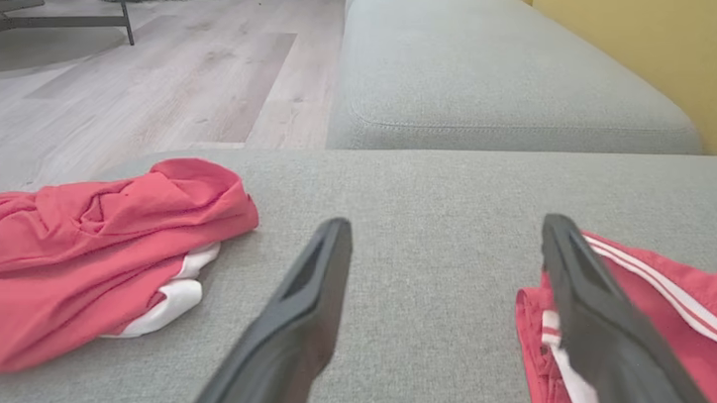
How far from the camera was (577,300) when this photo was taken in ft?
0.258

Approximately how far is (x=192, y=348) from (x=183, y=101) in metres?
1.469

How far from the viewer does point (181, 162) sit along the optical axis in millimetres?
359

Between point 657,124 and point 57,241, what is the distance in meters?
0.716

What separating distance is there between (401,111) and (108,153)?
0.930 m

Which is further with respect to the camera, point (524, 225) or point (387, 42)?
point (387, 42)

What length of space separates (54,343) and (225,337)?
83 millimetres

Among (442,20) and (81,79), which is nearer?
(442,20)

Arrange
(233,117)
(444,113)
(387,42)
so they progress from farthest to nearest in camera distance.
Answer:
(233,117) > (387,42) > (444,113)

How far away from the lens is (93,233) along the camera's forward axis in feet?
1.039

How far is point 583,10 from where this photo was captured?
1.143m

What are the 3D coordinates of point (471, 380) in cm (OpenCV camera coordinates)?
(5.9, 9.4, 25.0)

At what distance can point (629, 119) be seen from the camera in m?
0.650

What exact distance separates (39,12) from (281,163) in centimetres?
286.8

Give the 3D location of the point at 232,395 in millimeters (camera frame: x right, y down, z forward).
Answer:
(-17, 26, 69)

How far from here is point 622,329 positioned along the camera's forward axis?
0.229 ft

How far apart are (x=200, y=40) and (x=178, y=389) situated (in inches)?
87.83

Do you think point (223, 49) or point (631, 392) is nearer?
point (631, 392)

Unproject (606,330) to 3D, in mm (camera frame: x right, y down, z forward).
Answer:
(39, 21, 71)

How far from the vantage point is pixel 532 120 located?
25.47 inches

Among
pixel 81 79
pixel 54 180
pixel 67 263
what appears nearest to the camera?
pixel 67 263

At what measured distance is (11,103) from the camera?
160.0cm

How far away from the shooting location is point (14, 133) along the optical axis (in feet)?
4.661
